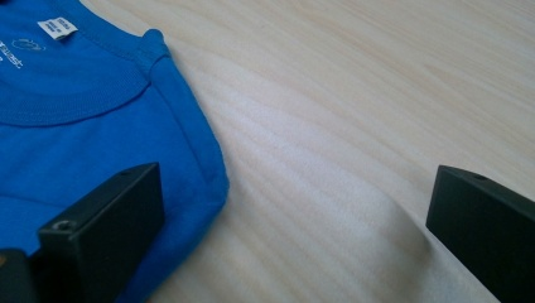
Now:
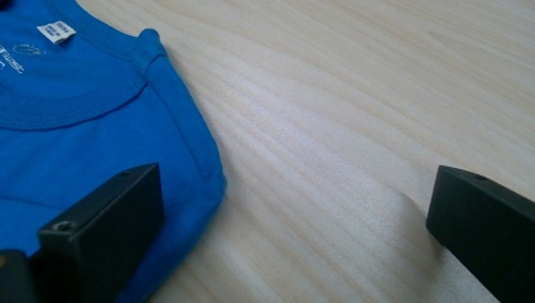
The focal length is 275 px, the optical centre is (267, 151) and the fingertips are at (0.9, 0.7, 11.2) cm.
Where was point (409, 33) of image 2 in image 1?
[406, 65]
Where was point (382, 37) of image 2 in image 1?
[379, 68]
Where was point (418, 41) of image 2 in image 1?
[414, 74]
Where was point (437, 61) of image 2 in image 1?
[433, 96]
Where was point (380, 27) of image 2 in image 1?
[376, 57]
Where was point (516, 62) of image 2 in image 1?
[511, 101]
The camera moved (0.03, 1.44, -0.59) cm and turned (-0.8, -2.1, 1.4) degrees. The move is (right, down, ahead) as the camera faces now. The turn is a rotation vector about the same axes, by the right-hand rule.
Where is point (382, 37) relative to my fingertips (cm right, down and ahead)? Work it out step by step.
Match in image 1: (379, 68)
Lens distortion: small
With the camera's turn undone = (379, 68) rotated by (0.8, 2.1, -1.4) degrees = (389, 60)
Disparity in y = 60 - 37 = 23 px
Pixels from centre = 60 - 151 = -91 px
Depth = (focal length * move down - pixels from centre * move ahead) / disparity = (275 * 1.44 - (-91) * (-0.59)) / 23 = (396 - 53.69) / 23 = 342.31 / 23 = 14.9 cm
Right of the camera = (x - centre x) * depth / focal length = (382 - 267) * 14.9 / 275 = 6.2 cm
Down from the camera = (y - centre y) * depth / focal length = (37 - 151) * 14.9 / 275 = -6.2 cm
From the fingertips = (right, down, depth) - fingertips = (6.2, -6.2, 14.9) - (0.9, 0.7, 11.2) = (5.3, -6.9, 3.7) cm
Between the fingers? no
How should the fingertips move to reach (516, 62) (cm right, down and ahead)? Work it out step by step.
Match in image 1: (511, 101)
Lens distortion: small
With the camera's turn undone = (511, 101) rotated by (0.8, 2.1, -1.4) degrees = (529, 89)
Disparity in y = 89 - 62 = 27 px
Pixels from centre = 89 - 151 = -62 px
Depth = (focal length * move down - pixels from centre * move ahead) / disparity = (275 * 1.44 - (-62) * (-0.59)) / 27 = (396 - 36.58) / 27 = 359.42 / 27 = 13.3 cm
Right of the camera: about 12.2 cm
Down from the camera: about -4.3 cm
From the fingertips = (right, down, depth) - fingertips = (12.2, -4.3, 13.3) - (0.9, 0.7, 11.2) = (11.3, -5.0, 2.1) cm
Between the fingers? no
